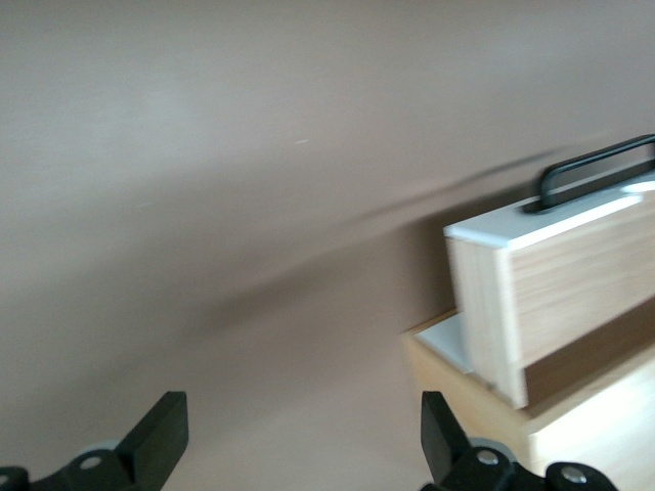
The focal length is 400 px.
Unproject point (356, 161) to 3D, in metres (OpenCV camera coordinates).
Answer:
(0.028, -0.098, 0.435)

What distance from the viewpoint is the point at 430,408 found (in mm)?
133

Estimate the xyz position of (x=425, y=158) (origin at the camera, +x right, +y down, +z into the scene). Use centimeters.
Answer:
(11.1, -10.8, 46.6)

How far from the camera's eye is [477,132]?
1.592 ft

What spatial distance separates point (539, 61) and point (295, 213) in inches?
14.50

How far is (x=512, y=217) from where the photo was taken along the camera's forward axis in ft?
1.172

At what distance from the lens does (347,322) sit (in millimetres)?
478

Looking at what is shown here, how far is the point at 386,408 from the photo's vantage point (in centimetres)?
53.0

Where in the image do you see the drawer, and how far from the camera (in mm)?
(557, 276), 438 mm

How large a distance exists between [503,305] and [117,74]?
38.3 centimetres

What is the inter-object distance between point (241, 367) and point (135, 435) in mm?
333

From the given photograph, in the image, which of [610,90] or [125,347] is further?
[610,90]

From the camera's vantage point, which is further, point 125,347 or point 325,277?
point 325,277

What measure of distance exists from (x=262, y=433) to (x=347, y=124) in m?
0.368

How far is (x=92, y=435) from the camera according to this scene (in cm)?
39.5

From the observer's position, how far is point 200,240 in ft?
1.288

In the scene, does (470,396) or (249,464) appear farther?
(249,464)

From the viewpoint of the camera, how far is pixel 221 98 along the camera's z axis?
1.215 ft
